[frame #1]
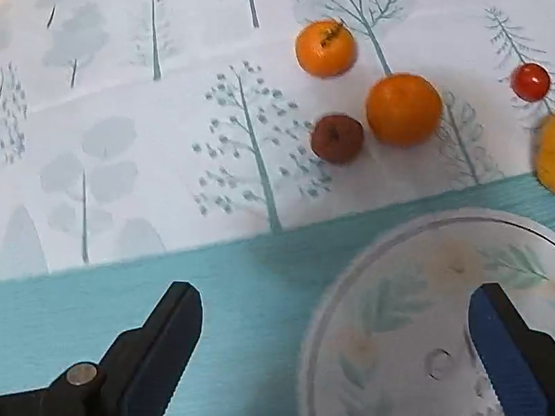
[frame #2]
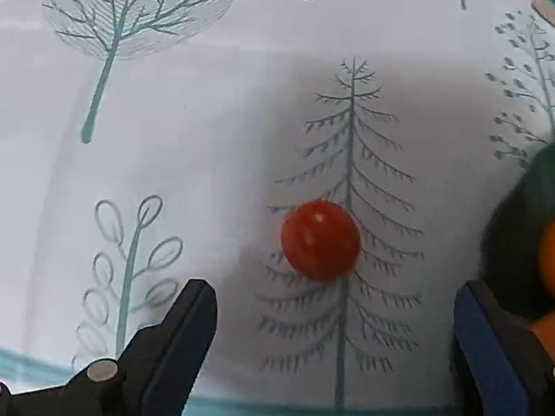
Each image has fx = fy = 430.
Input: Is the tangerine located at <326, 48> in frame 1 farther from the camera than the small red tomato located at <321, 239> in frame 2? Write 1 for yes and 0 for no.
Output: 1
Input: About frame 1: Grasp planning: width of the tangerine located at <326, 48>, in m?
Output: Approx. 0.041 metres.
